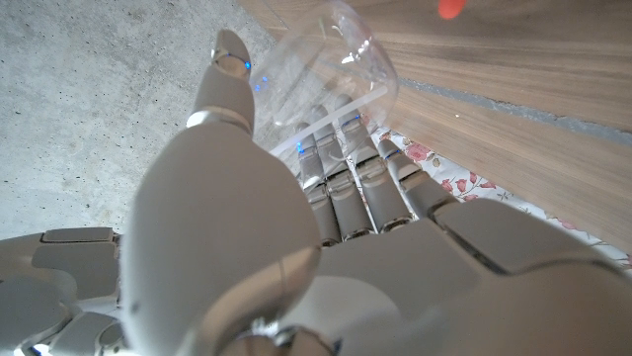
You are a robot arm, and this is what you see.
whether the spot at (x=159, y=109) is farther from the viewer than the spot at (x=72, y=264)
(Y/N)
Y.
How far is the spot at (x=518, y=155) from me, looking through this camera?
10.4 inches.
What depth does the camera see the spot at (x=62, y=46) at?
20.2 inches.
